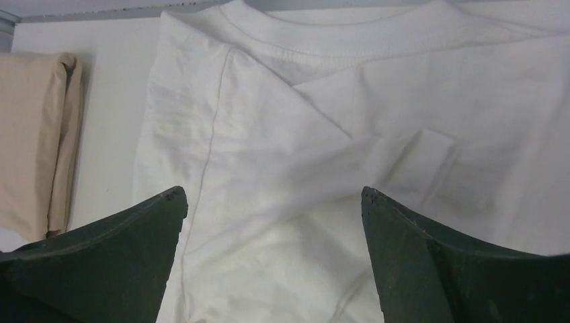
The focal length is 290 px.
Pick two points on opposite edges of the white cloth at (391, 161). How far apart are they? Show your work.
Actual size ≈ 29.5 cm
Opposite edges: (136, 161), (534, 162)
Size in pixels = sqrt((534 - 136)^2 + (162 - 161)^2) = 398 px
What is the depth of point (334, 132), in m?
0.182
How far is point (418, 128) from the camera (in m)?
0.158
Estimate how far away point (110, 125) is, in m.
0.305
